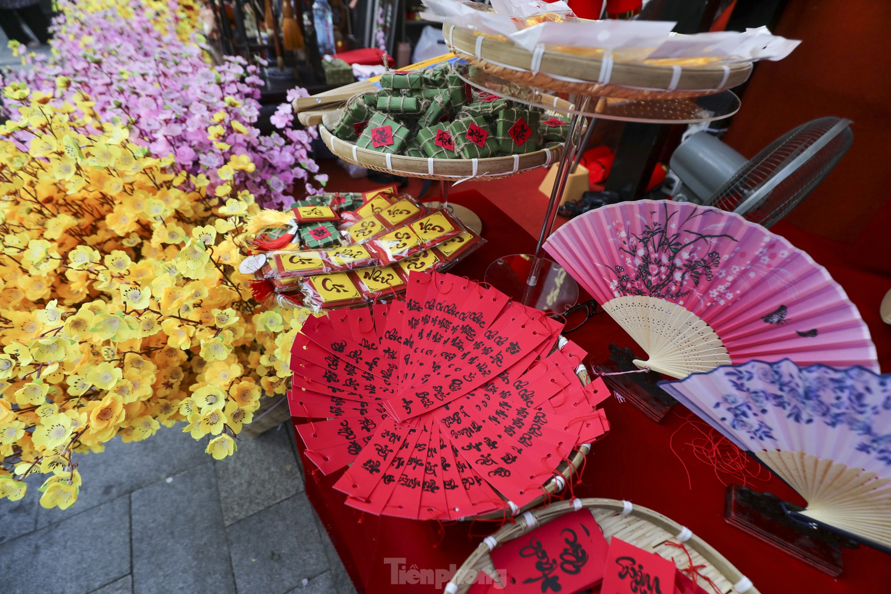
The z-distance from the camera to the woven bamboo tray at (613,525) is 47.2 cm.
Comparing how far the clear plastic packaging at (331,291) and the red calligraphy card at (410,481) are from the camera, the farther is the clear plastic packaging.
